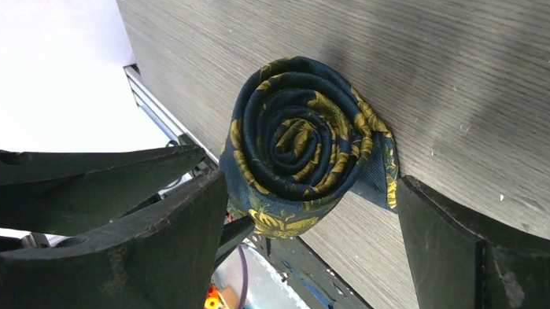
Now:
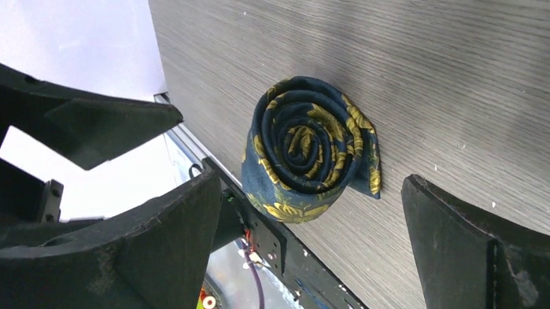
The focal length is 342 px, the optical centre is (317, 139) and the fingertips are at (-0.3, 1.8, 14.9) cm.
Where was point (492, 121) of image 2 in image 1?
[504, 99]
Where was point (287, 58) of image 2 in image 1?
[257, 23]
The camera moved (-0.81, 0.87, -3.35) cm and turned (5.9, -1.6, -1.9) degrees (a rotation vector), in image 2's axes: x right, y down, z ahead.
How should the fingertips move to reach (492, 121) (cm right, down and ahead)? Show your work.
Match in image 1: (504, 99)
Lens distortion: small
With the camera's turn undone = (504, 99) rotated by (-5.9, 1.6, 1.9) degrees = (516, 140)
Parallax in x = 516 - 492 = 24 px
Pixels from centre = 516 - 317 = 199 px
Depth = (focal length * move right - pixels from centre * move ahead) / parallax = (342 * (-0.81) - 199 * (-3.35)) / 24 = (-277.02 - (-666.65)) / 24 = 389.63 / 24 = 16.2 cm
Right of the camera = (x - centre x) * depth / focal length = (492 - 317) * 16.2 / 342 = 8.3 cm
Down from the camera = (y - centre y) * depth / focal length = (121 - 139) * 16.2 / 342 = -0.9 cm
From the fingertips = (right, down, depth) - fingertips = (8.3, -0.9, 16.2) - (-0.3, 1.8, 14.9) = (8.6, -2.7, 1.3) cm
Between the fingers? no
